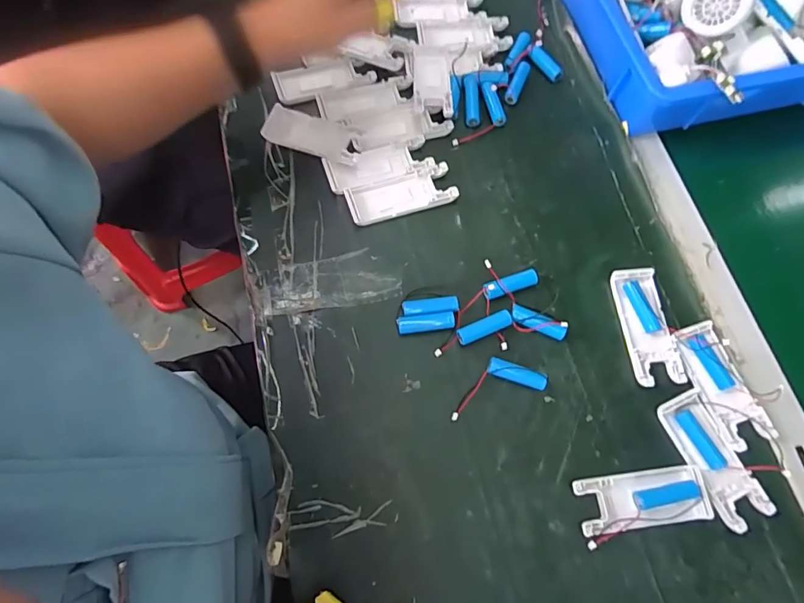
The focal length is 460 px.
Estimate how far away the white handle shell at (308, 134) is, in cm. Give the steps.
Endpoints: (263, 125), (355, 156)
True size ≈ 9.8 cm
Size in pixels = √((355 - 263)² + (156 - 125)²) = 97 px
Depth = focal length × true size / size in pixels = 460 × 9.8 / 97 = 46.5 cm
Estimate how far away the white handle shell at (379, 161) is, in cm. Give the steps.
Endpoints: (330, 188), (433, 158)
True size ≈ 10.7 cm
Size in pixels = √((433 - 330)² + (188 - 158)²) = 107 px
Depth = focal length × true size / size in pixels = 460 × 10.7 / 107 = 46.0 cm
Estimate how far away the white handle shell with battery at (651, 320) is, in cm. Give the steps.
Endpoints: (617, 270), (654, 386)
True size ≈ 11.0 cm
Size in pixels = √((654 - 617)² + (386 - 270)²) = 122 px
Depth = focal length × true size / size in pixels = 460 × 11.0 / 122 = 41.5 cm
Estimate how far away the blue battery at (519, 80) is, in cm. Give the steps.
Endpoints: (526, 61), (508, 104)
True size ≈ 5.2 cm
Size in pixels = √((526 - 508)² + (104 - 61)²) = 47 px
Depth = focal length × true size / size in pixels = 460 × 5.2 / 47 = 50.9 cm
